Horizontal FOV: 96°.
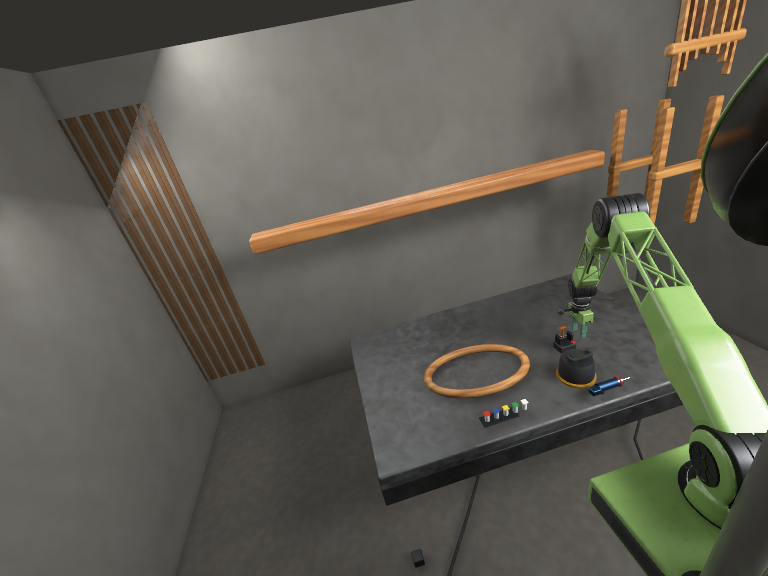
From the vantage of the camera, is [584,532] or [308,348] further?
[308,348]

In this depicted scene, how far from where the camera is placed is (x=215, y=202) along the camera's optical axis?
2192mm

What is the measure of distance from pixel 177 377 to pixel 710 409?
8.663 ft

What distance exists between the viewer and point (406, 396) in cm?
157.1

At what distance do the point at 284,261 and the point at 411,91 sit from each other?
1.39 metres

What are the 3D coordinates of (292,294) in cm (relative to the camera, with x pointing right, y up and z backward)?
(-67.8, -4.8, -256.5)

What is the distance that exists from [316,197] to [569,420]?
1.88m

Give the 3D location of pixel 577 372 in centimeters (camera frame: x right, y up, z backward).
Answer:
(78.4, -34.3, -140.4)

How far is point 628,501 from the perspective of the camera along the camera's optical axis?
2.404 ft

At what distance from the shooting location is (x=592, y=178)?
8.784 feet

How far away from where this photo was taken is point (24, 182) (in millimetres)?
1543

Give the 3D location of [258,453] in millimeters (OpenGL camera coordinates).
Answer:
(-864, -1140, -2385)

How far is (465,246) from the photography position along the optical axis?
2697mm

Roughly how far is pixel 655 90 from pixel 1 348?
3910 millimetres

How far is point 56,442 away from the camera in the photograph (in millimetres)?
1360

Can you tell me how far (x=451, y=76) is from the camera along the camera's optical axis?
217.0 centimetres

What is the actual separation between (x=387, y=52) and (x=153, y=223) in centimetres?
176.8

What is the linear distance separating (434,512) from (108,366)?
1833mm

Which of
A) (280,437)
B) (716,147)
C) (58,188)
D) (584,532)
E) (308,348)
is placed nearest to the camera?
(716,147)

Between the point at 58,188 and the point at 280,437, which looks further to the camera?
the point at 280,437

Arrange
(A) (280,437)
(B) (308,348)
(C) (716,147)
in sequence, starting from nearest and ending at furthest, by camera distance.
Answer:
(C) (716,147) → (A) (280,437) → (B) (308,348)

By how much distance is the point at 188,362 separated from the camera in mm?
2525

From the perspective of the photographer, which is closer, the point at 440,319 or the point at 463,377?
the point at 463,377
